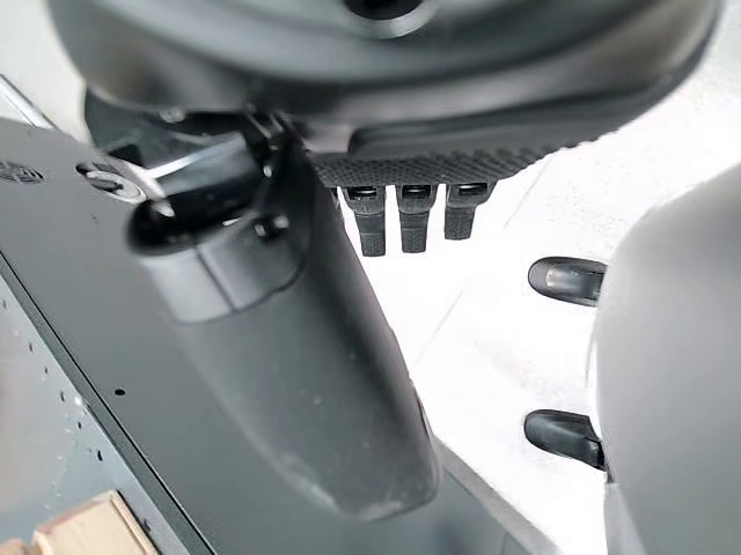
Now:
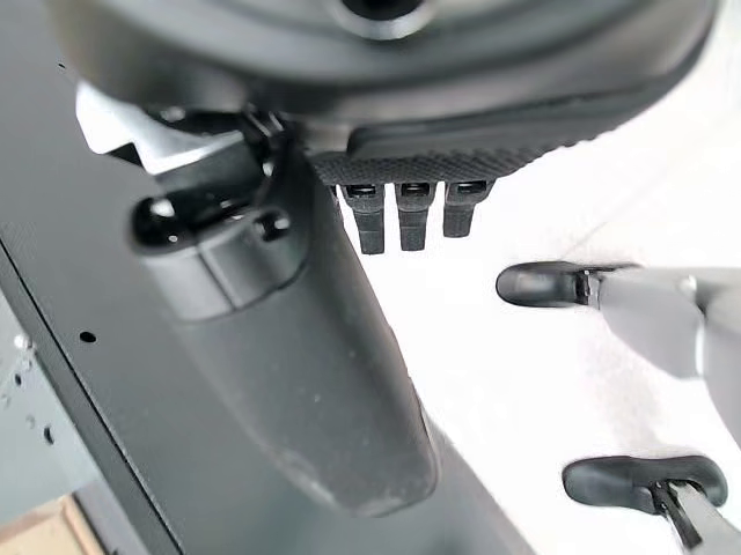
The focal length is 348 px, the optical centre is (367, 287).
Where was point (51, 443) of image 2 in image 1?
[101, 460]
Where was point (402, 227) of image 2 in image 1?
on the gripper
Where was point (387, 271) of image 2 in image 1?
hidden
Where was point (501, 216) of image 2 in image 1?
hidden
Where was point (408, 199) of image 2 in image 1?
on the gripper
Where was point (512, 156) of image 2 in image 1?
on the gripper
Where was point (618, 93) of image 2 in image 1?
on the gripper
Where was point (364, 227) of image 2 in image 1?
on the gripper
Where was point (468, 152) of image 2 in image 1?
on the gripper
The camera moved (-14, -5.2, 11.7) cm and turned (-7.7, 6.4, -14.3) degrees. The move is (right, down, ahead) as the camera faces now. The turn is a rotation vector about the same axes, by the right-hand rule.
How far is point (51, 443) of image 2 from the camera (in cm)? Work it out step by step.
In image 1: (101, 460)
Lens distortion: small
With the camera's turn undone = (101, 460) rotated by (7.7, -6.4, 14.3) degrees = (16, 342)
Disparity in y = 342 - 443 = -101 px
Pixels from centre = 342 - 287 = 55 px
Depth = (focal length * move down - pixels from centre * move ahead) / disparity = (348 * (-5.2) - 55 * 11.7) / (-101) = (-1809.6 - 643.5) / (-101) = -2453.1 / (-101) = 24.3 cm
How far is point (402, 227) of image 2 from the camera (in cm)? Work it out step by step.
In image 1: it moves with the camera, so can't triangulate
Depth ~ 17.5 cm
